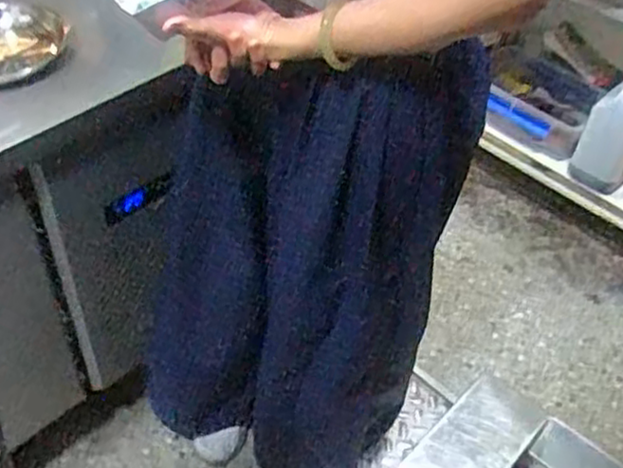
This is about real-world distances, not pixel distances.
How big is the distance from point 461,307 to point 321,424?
1.702ft

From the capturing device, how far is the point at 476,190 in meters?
1.99

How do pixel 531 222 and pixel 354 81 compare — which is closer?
pixel 354 81

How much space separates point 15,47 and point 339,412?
806 millimetres

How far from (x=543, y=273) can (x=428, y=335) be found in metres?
0.36

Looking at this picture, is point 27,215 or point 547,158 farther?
point 547,158

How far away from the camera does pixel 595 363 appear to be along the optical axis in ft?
5.29

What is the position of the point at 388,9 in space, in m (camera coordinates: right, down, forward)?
(0.071, -0.210, 0.679)

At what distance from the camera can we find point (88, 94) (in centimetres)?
115.5

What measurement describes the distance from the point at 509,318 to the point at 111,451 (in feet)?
3.00

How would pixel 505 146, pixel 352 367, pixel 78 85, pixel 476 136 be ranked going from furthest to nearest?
1. pixel 505 146
2. pixel 352 367
3. pixel 78 85
4. pixel 476 136

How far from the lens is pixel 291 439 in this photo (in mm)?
1353

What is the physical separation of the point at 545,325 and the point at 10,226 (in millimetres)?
1184

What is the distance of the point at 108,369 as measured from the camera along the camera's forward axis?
1322 millimetres

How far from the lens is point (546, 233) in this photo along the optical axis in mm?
1865

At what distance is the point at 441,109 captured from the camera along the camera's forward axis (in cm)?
86.1

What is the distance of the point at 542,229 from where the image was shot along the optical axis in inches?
73.84

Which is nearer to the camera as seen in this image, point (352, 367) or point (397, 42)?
point (397, 42)

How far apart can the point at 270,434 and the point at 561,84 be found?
1156 mm

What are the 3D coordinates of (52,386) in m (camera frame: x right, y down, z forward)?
(-0.446, 0.263, 1.240)

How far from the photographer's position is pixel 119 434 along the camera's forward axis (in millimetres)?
1405

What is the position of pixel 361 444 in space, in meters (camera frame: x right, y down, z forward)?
(0.090, 0.379, 1.318)

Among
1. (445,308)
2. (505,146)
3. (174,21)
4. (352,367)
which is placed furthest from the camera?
(505,146)
